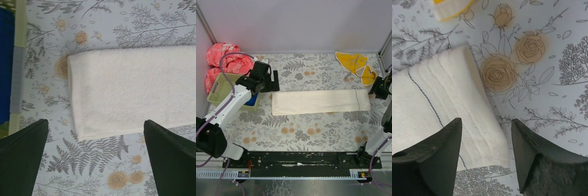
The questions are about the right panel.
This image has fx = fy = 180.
<question>does pixel (x=548, y=131) sit further than 0.094 m away from the lens</question>
<answer>Yes.</answer>
<question>Distance of pixel (x=527, y=147) relative to pixel (x=409, y=126) (metres)? Use a full sentence.</question>
<answer>distance from pixel (x=409, y=126) to pixel (x=527, y=147) is roughly 0.202 m</answer>
<question>What distance separates pixel (x=548, y=131) from pixel (x=494, y=156) (metres)? Tell me briefly.</question>
<answer>Straight-line distance, pixel (x=548, y=131) to pixel (x=494, y=156): 0.071 m.</answer>
<question>Pixel (x=494, y=156) and pixel (x=488, y=18): which is further from the camera? Use a full sentence.</question>
<answer>Comparing how far pixel (x=494, y=156) and pixel (x=488, y=18) are from the camera, the farther is pixel (x=494, y=156).</answer>
